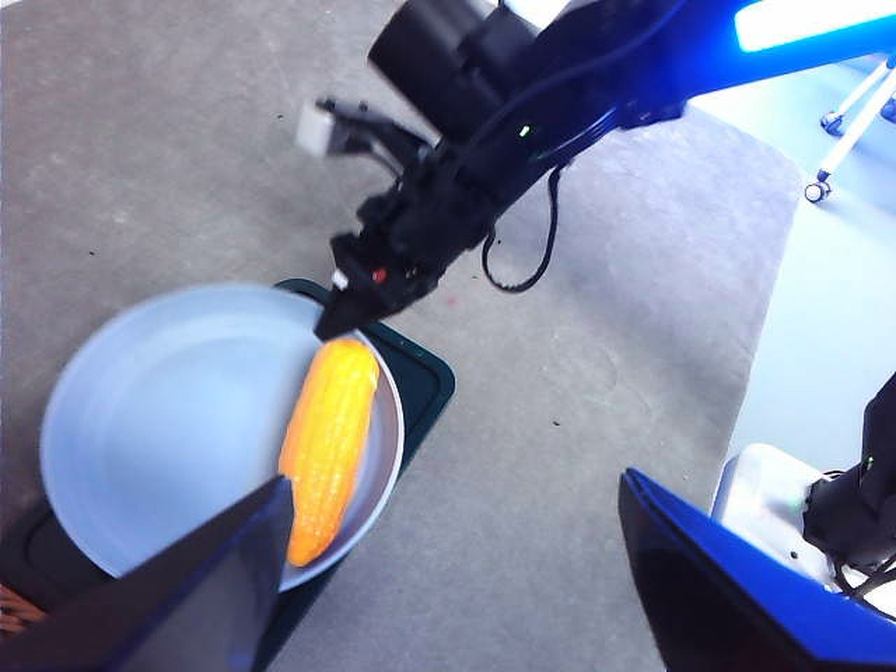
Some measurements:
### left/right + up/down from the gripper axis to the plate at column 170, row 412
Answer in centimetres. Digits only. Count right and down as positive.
(-18.6, 11.8)

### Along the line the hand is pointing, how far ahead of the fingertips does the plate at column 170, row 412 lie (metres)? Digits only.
0.262

